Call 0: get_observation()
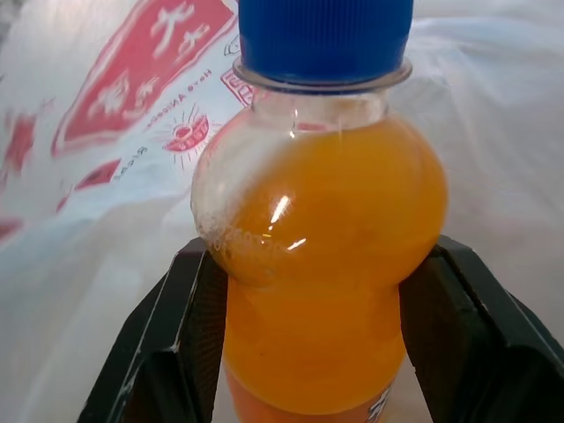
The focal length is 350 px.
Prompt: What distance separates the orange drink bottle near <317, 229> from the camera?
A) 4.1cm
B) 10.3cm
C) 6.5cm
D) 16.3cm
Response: C

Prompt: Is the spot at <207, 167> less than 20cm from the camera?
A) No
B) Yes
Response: B

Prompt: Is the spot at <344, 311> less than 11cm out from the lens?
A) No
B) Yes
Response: B

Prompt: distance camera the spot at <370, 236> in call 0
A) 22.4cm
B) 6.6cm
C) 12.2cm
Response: B

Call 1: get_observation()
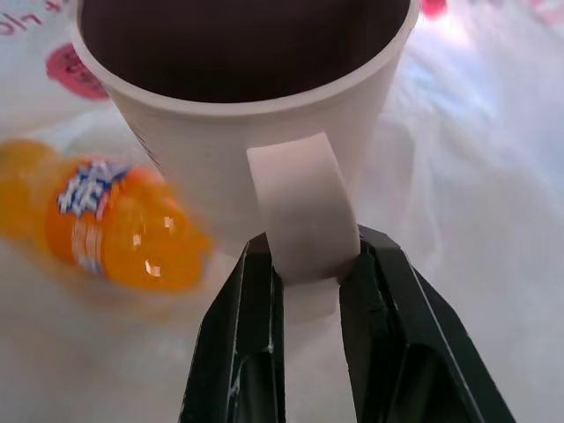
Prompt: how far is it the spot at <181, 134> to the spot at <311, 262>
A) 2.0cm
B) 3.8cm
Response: B

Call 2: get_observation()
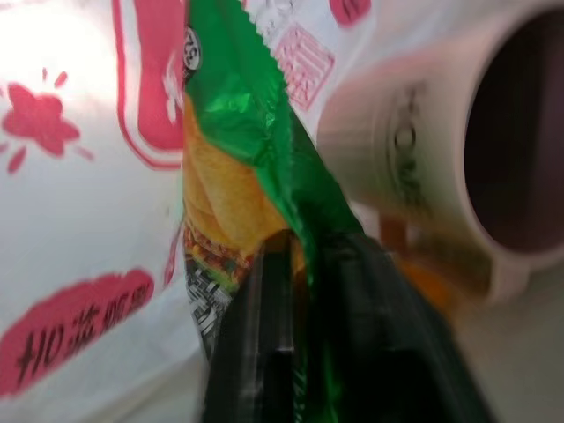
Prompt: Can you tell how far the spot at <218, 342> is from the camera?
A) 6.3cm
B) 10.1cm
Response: A

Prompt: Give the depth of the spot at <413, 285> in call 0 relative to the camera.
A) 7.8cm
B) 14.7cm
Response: A

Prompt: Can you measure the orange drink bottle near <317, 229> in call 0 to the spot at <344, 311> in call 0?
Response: 2.2cm

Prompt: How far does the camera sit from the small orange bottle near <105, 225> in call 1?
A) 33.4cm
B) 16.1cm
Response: B

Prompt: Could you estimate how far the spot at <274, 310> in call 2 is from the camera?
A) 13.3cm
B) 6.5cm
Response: B

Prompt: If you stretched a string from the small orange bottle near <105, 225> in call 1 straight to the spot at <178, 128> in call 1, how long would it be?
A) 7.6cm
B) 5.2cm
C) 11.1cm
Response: C

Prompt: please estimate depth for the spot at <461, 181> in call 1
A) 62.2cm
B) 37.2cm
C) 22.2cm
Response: C

